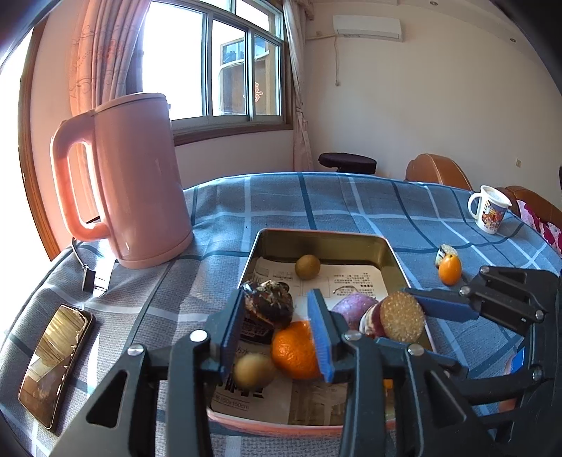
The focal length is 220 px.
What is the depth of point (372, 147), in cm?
210.3
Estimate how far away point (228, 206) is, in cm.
36.6
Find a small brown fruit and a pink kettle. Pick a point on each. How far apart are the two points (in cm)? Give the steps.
Small brown fruit: pixel (307, 267), depth: about 22.2 cm
Pink kettle: pixel (130, 179), depth: about 21.0 cm
Difference across the image: about 23.3 cm
Depth difference = 22.2 - 21.0 = 1.2 cm
Straight-line distance = sqrt(difference across the image^2 + depth difference^2) = sqrt(23.3^2 + 1.2^2) = 23.3 cm
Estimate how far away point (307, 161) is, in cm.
228.7
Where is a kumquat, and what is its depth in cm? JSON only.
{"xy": [449, 269], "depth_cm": 20.2}
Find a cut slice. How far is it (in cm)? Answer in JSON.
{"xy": [446, 251], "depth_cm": 22.8}
